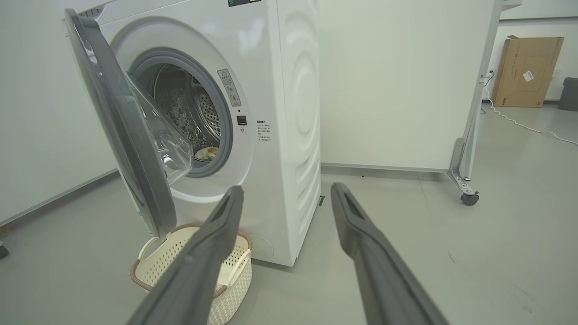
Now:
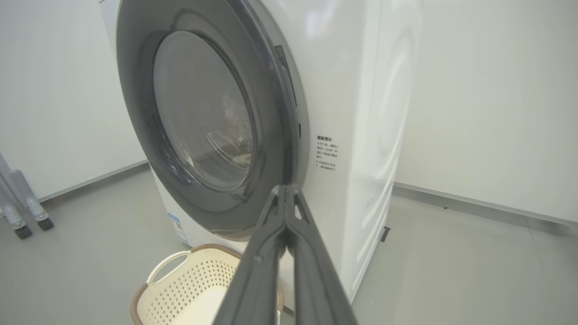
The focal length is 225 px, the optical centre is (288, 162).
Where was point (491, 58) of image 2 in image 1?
[373, 63]
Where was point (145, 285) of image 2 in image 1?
[138, 261]
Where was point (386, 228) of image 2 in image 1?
[322, 196]
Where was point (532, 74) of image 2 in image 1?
[400, 72]
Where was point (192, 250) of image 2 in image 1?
[171, 231]
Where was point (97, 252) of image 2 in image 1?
[68, 262]
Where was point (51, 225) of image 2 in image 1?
[6, 253]
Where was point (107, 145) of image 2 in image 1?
[52, 166]
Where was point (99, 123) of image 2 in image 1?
[42, 145]
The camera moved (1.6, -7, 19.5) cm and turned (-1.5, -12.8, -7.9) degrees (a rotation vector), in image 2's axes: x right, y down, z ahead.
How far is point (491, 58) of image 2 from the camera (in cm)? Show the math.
Same point in image 1: (373, 63)
Lens distortion: too large to triangulate
Depth ~ 64.5 cm
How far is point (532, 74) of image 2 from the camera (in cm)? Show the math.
Same point in image 1: (400, 72)
Lens distortion: too large to triangulate
Depth ~ 61.4 cm
